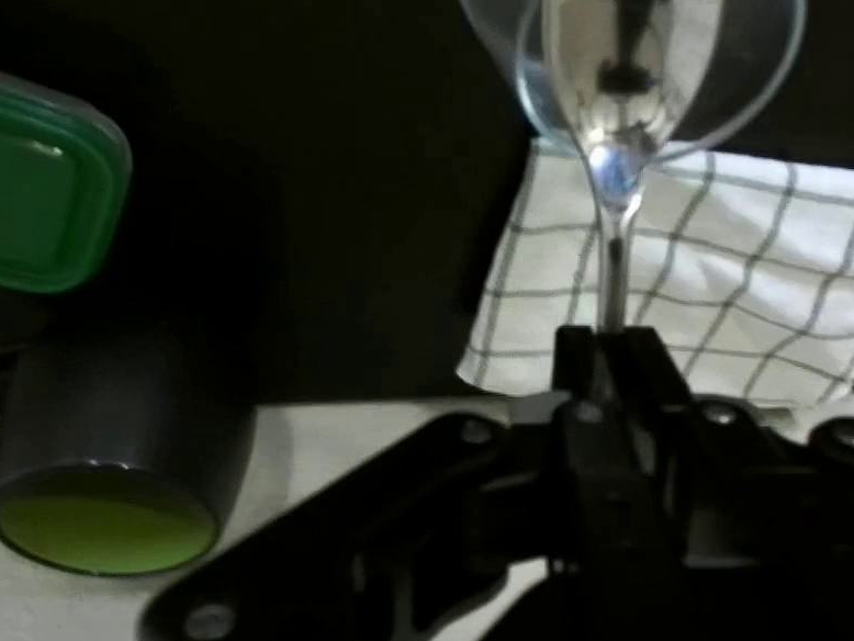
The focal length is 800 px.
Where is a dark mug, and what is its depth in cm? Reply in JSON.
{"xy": [108, 476], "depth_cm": 29.8}
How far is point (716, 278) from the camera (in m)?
0.379
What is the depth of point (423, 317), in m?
0.412
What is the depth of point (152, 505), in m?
0.314
